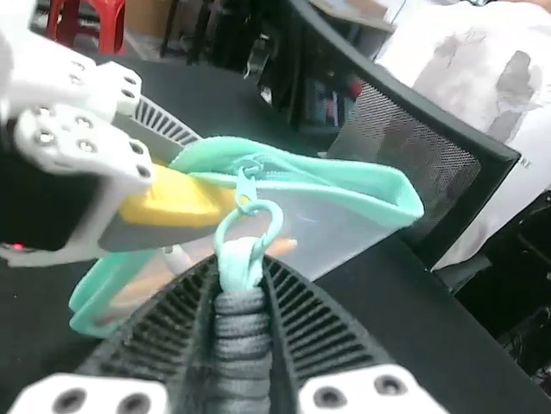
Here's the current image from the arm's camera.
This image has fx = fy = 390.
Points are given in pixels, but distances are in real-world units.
distance between point column 42, row 395 and point column 226, row 32: 148.7 centimetres
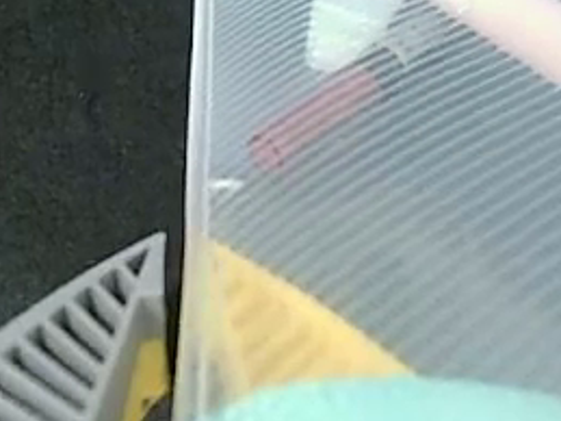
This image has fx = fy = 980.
distance between point column 55, row 393 and point column 102, row 139: 22.1 centimetres
